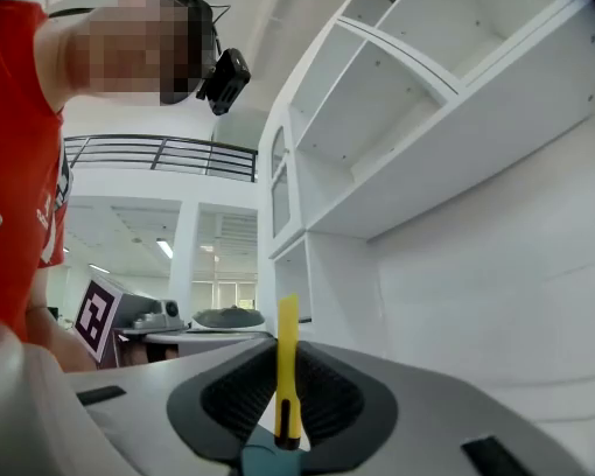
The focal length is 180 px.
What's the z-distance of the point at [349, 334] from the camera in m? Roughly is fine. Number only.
0.40
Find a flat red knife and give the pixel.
not found
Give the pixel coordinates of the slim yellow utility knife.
[288, 354]
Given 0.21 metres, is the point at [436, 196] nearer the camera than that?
no
